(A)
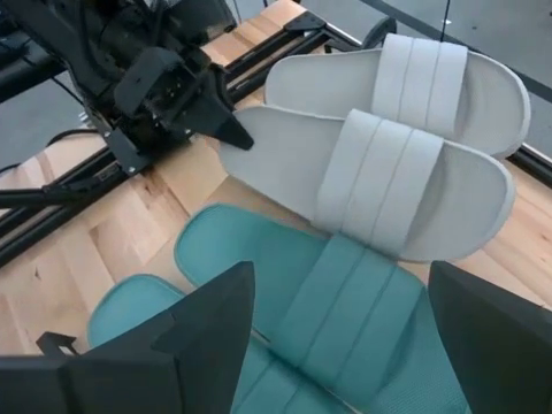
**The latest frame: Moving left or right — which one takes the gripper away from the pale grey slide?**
Left

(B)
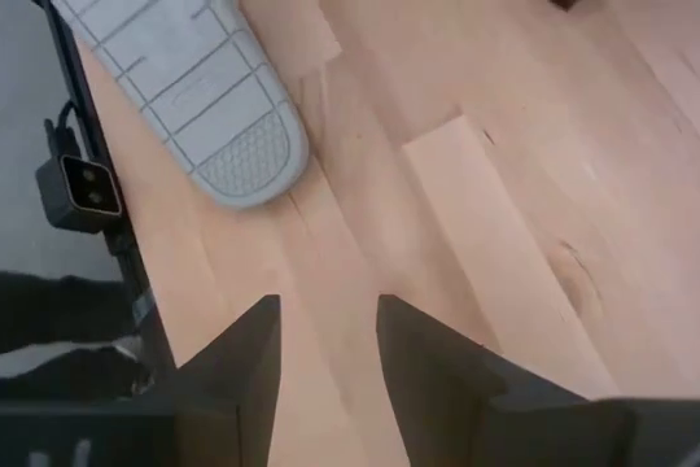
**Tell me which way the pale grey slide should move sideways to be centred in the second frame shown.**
Right

